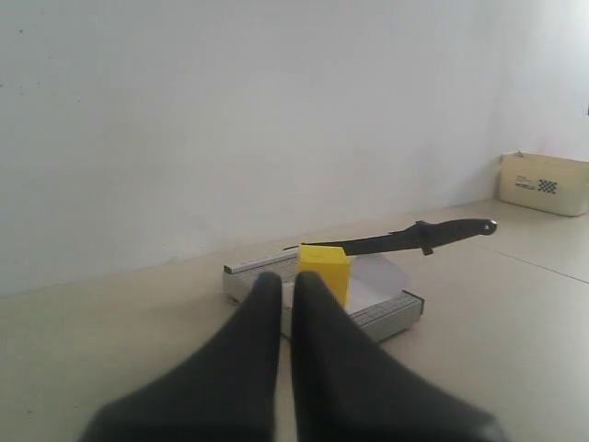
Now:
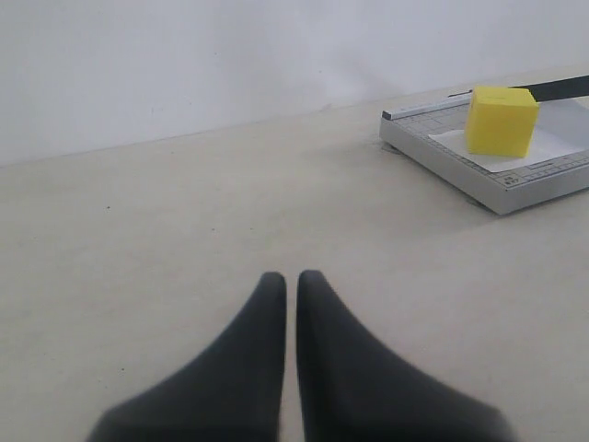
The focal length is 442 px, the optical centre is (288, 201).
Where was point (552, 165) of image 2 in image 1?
[366, 314]
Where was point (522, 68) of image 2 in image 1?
[345, 220]
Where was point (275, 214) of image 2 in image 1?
[103, 389]
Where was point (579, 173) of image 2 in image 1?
[388, 320]
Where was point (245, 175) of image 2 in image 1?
[73, 343]
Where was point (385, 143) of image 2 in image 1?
[227, 296]
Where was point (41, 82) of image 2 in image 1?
out of view
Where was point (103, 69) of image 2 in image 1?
out of view
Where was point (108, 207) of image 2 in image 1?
out of view
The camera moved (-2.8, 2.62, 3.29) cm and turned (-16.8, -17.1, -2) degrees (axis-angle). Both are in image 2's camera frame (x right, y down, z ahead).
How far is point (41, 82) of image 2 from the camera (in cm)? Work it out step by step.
Same point in image 1: out of view, so can't triangulate
Estimated depth ~ 57.0 cm
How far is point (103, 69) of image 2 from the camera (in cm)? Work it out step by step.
Same point in image 1: out of view, so can't triangulate
Estimated depth ~ 58.9 cm
